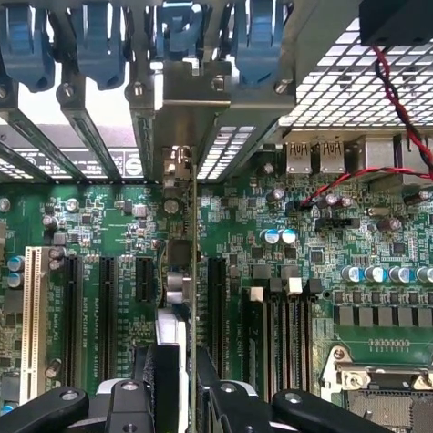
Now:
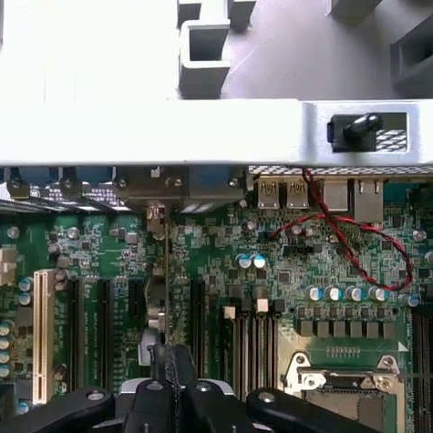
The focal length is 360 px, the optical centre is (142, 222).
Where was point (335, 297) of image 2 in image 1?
[379, 279]
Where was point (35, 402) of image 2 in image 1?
[21, 404]
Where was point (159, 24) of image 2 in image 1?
out of view
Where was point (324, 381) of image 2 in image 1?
[368, 380]
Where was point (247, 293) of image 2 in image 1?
[274, 275]
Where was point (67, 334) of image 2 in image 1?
[63, 323]
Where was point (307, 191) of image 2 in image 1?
[344, 154]
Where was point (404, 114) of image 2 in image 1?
out of view
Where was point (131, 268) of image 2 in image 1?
[139, 246]
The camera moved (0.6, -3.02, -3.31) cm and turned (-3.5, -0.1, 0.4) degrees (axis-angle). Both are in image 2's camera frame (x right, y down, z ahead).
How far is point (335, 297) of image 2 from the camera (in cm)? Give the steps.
In image 1: (379, 279)
Lens distortion: small
Without the rotation = (379, 279) rotated by (3.5, 0.1, -0.4) degrees = (378, 255)
Parallax in x = 378 - 335 = 43 px
Pixels from centre = 378 - 142 = 236 px
Depth = (focal length * move right - pixels from centre * move ahead) / parallax = (360 * 0.6 - 236 * (-3.31)) / 43 = (216 - (-781.16)) / 43 = 997.16 / 43 = 23.2 cm
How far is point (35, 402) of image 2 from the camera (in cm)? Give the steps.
In image 1: (21, 404)
Lens distortion: small
Without the rotation = (21, 404) rotated by (3.5, 0.1, -0.4) degrees = (26, 378)
Parallax in y = 378 - 402 = -24 px
Pixels from centre = 378 - 222 = 156 px
Depth = (focal length * move down - pixels from centre * move ahead) / parallax = (360 * (-3.02) - 156 * (-3.31)) / (-24) = (-1087.2 - (-516.36)) / (-24) = -570.84 / (-24) = 23.8 cm
